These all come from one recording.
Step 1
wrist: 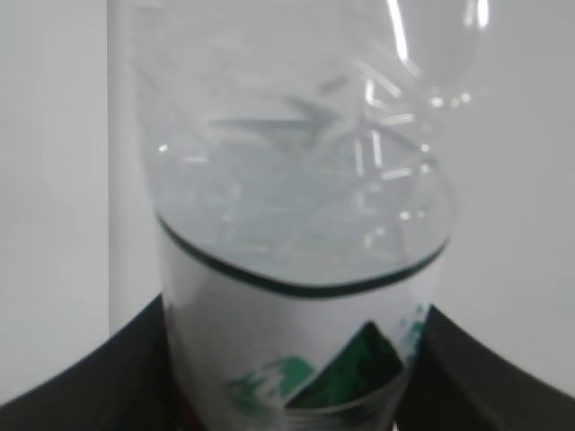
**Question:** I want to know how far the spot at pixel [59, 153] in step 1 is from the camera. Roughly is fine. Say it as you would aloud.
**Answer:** four hundred fifty-five millimetres

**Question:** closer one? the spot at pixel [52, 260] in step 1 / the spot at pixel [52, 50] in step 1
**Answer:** the spot at pixel [52, 260] in step 1

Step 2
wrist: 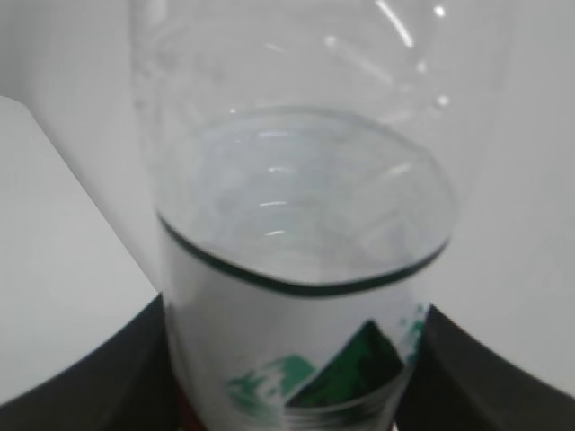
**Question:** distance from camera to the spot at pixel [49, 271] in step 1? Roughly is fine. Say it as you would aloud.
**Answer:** four hundred six millimetres

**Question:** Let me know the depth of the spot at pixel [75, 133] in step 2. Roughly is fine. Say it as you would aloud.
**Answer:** seven hundred eighteen millimetres

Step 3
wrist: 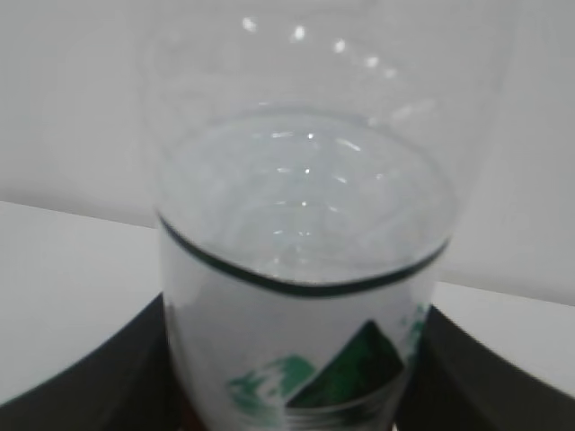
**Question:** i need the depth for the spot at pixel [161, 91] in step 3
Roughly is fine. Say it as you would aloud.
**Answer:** three hundred seventeen millimetres

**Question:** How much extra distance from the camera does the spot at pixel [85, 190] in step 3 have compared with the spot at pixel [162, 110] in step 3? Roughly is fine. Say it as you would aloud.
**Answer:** fifty-three millimetres

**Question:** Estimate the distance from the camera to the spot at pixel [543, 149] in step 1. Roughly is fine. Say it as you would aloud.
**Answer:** three hundred sixty-one millimetres

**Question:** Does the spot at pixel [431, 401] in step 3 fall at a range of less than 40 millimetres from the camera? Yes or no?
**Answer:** no

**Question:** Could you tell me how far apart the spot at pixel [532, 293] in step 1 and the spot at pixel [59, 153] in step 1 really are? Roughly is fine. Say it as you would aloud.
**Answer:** four hundred sixty-one millimetres

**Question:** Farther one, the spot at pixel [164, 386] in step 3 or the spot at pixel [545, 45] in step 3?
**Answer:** the spot at pixel [545, 45] in step 3

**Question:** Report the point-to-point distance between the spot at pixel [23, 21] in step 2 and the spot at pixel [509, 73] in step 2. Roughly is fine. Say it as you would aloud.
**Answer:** seven hundred seventy-eight millimetres

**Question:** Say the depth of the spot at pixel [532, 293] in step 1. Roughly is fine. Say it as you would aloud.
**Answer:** three hundred sixty-four millimetres

